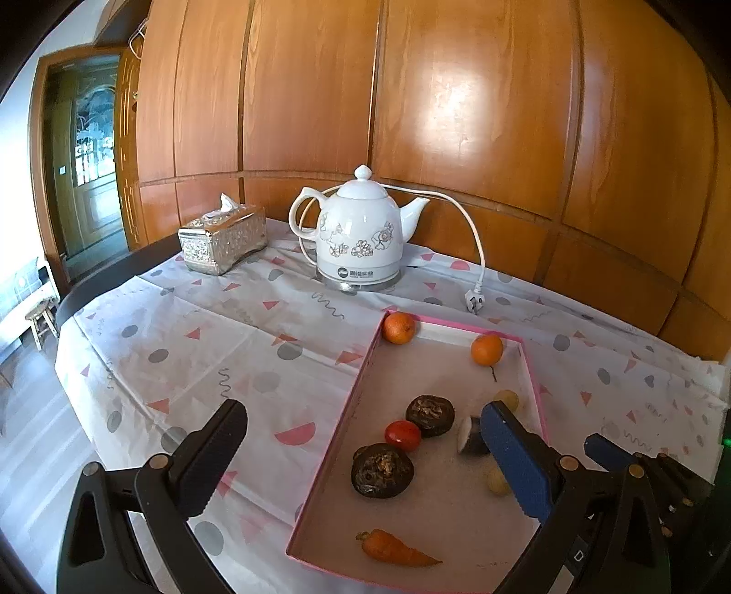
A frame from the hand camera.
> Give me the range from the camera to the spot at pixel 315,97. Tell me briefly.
The range from the camera to the spot at pixel 315,97 is 47.1 cm.
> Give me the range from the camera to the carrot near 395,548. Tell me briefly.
The range from the camera to the carrot near 395,548 is 13.8 cm.
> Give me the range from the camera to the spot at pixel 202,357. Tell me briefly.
The range from the camera to the spot at pixel 202,357 is 30.5 cm.
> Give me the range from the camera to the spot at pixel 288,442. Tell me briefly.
The range from the camera to the spot at pixel 288,442 is 22.7 cm.
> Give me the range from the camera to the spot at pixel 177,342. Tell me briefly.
The range from the camera to the spot at pixel 177,342 is 32.4 cm.
